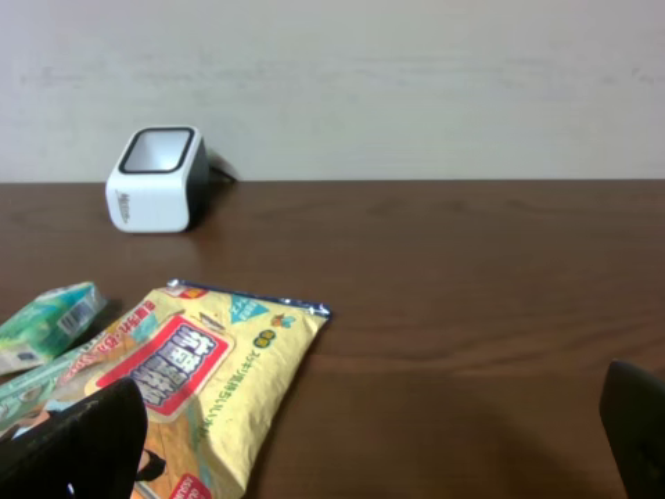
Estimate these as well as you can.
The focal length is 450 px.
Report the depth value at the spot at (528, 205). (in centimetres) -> About 52.4 centimetres
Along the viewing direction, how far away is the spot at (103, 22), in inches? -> About 21.2 inches
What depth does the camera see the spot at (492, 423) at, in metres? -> About 0.273 metres
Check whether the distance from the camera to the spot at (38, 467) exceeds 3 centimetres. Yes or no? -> Yes
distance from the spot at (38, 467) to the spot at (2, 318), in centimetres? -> About 40.4 centimetres
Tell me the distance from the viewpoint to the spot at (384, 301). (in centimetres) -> About 38.4 centimetres
